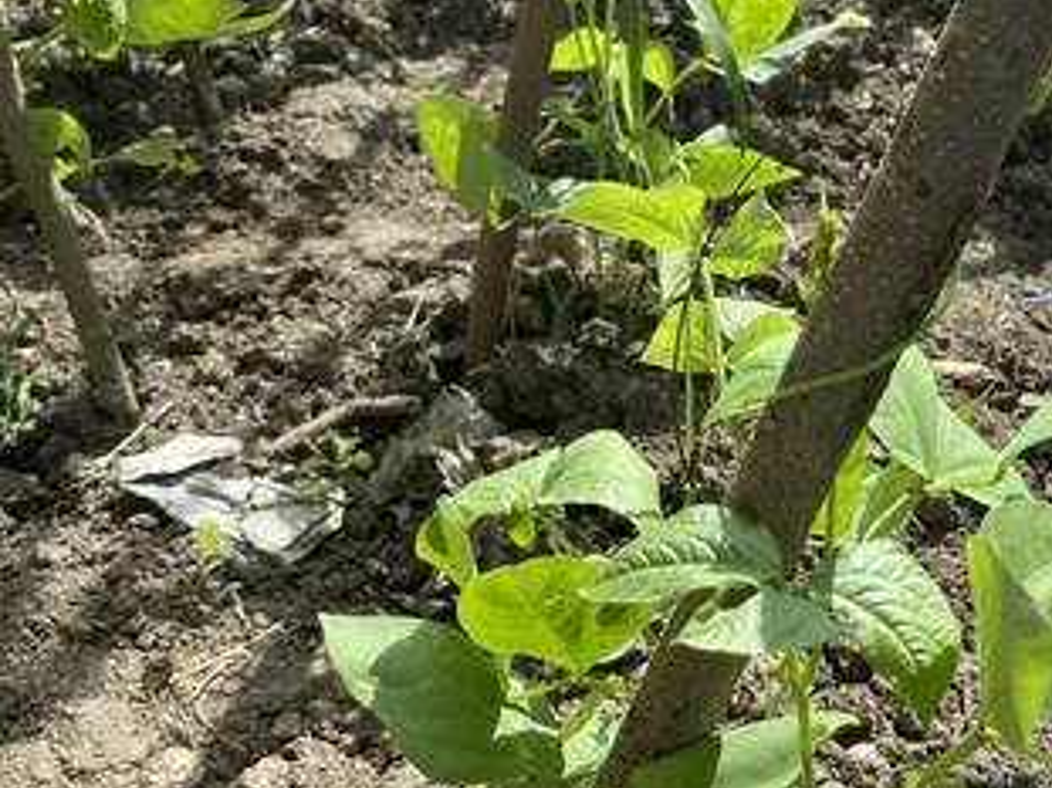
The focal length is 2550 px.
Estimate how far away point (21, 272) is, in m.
1.375
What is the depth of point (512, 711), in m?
0.838
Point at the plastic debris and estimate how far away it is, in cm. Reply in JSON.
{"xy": [231, 498], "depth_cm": 119.4}
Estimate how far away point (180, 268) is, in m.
1.376
